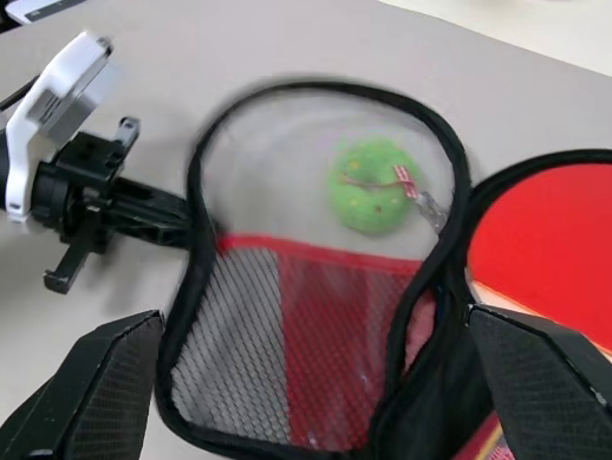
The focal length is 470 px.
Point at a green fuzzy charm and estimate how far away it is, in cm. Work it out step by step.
Pixel: (370, 201)
Edge pixels: (331, 171), (407, 197)
Span in the image = sqrt((407 - 331)^2 + (197 - 171)^2) = 80 px
Real span ≈ 5.7 cm
Distance = focal length * real span / span in the image = 470 * 5.7 / 80 = 33.5 cm
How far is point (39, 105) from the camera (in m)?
0.254
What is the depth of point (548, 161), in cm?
31.3
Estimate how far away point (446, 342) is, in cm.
24.3
